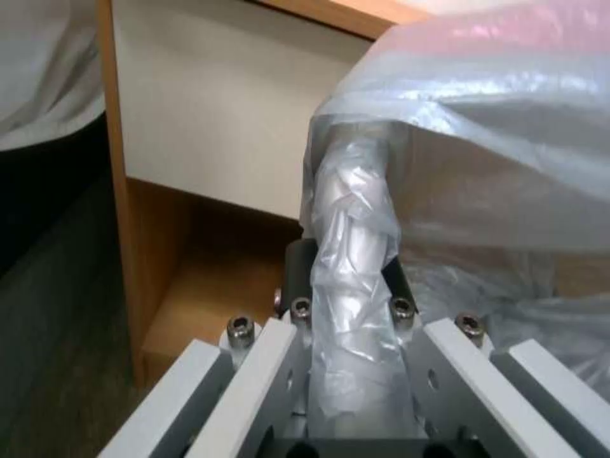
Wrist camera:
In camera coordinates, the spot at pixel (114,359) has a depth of 47.7 centimetres.
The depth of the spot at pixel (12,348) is 36.9 centimetres.
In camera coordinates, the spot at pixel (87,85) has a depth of 34.3 centimetres.
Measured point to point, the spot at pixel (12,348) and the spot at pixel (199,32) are 37.0 centimetres apart.
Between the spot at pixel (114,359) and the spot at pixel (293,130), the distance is 40.7 centimetres.
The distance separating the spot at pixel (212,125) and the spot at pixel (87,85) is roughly 17.3 centimetres.
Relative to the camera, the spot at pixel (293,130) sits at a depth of 28.8 centimetres.
